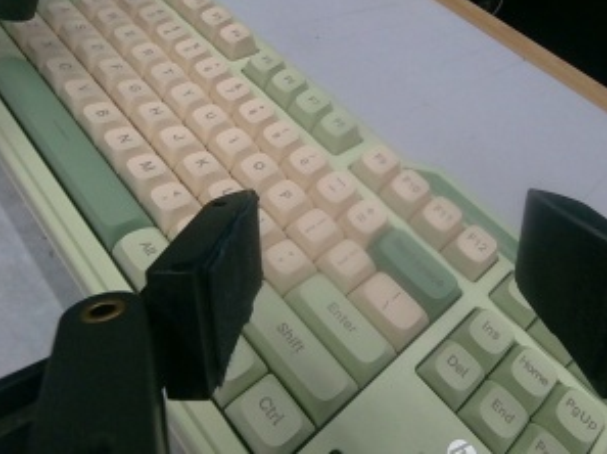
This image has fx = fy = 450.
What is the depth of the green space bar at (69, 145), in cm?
17.0
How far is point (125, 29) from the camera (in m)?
0.232
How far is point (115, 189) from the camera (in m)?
0.170
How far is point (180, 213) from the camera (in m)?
0.167
